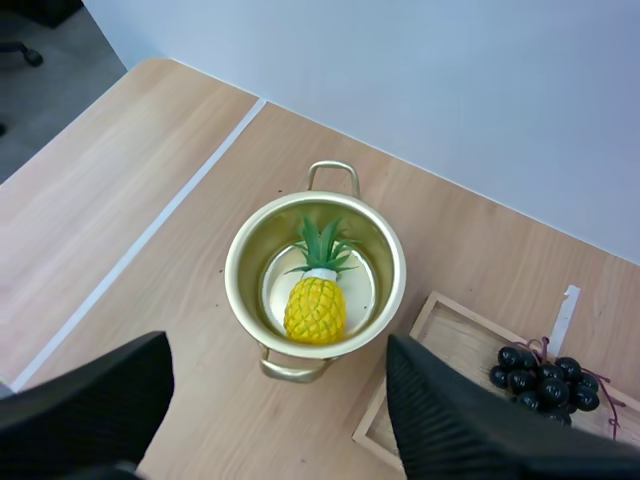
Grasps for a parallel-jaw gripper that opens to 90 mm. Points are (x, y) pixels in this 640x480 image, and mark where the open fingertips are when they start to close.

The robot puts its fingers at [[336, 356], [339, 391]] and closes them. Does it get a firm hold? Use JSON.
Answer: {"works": false, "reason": "slips"}

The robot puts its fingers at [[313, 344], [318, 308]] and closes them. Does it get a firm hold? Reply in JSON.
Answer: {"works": false, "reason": "misses"}

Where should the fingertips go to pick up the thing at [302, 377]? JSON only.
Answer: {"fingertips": [[291, 399], [294, 356]]}

